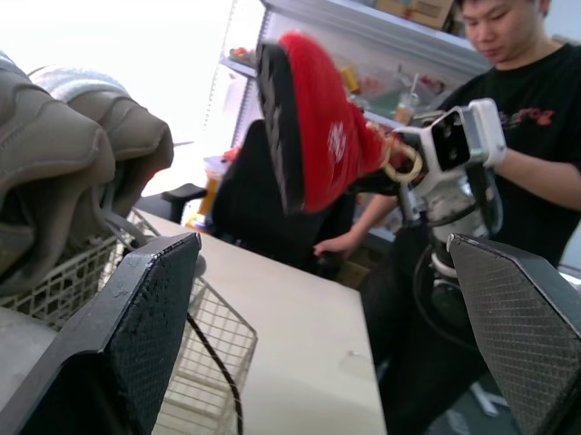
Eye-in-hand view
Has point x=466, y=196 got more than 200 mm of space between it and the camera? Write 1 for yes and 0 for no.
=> 1
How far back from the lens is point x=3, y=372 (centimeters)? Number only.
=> 11.5
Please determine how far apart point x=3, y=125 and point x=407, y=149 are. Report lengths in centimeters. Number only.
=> 23.7
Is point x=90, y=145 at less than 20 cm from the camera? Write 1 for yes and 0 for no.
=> 1
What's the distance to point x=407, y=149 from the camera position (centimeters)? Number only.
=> 26.3
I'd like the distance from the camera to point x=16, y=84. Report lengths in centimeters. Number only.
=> 16.7
